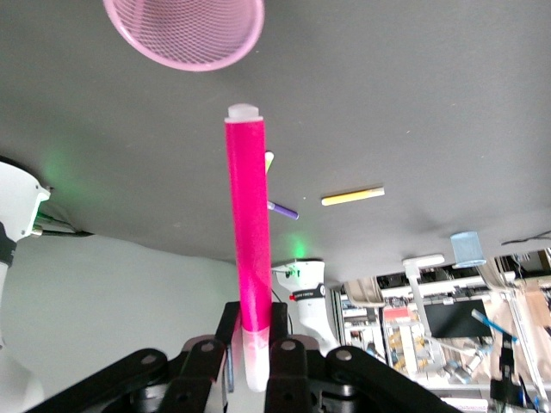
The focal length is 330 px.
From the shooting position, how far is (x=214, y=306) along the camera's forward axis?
114.7cm

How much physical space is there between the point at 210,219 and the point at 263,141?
0.691 metres

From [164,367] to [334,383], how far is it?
2.23 inches

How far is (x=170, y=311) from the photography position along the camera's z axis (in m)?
0.987

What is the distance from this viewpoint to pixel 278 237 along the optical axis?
976mm

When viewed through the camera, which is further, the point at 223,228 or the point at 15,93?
the point at 223,228

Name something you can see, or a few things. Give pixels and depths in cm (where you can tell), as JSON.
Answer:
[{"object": "blue cup", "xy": [469, 249], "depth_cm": 108.1}, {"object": "mesh-patterned pink cup", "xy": [184, 33]}, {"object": "yellow marker", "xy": [351, 197], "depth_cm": 70.6}]

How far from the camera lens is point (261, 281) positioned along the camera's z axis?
0.140m

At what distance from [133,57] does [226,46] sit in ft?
0.527

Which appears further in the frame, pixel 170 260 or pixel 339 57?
pixel 170 260

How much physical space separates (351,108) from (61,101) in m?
0.356

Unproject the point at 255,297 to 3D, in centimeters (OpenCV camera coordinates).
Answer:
(-1.0, 3.7, 14.2)

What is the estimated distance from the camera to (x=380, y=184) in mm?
673

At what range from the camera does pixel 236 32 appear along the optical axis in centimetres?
22.5

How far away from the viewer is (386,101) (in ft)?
1.408

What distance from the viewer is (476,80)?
1.321 ft

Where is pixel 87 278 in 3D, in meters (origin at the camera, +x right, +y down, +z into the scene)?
(-0.464, 0.166, 0.806)

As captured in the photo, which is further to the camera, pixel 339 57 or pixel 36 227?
pixel 36 227
